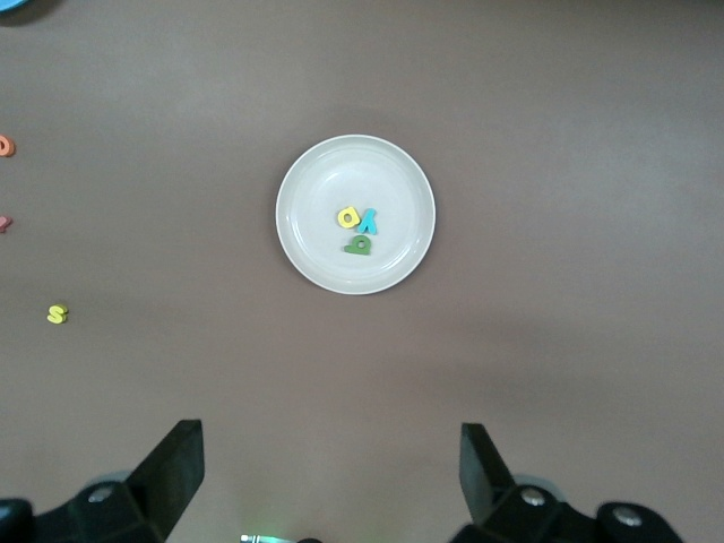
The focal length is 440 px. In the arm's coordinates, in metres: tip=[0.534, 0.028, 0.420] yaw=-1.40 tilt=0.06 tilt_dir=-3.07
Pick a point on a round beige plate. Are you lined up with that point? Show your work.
Round beige plate: at (307, 242)
Where the gripper would land: (355, 264)
Offset right in the image ≈ -0.062 m
Offset up in the image ≈ 0.029 m
Image right, in the arm's axes = (cos(yaw), sin(yaw)) = (cos(-1.40), sin(-1.40)) = (0.170, -0.985)
Image up, in the arm's axes = (-sin(yaw), cos(yaw)) = (0.985, 0.170)
Move = offset right × image right + offset up × image up = -0.062 × (0.170, -0.985) + 0.029 × (0.985, 0.170) = (0.018, 0.066) m
Target = tip + move = (0.534, 0.028) + (0.018, 0.066) = (0.552, 0.094) m
Length of the move = √(0.018² + 0.066²) = 0.068 m
Lined up (within 0.02 m)? 0.068 ≥ 0.02, so no
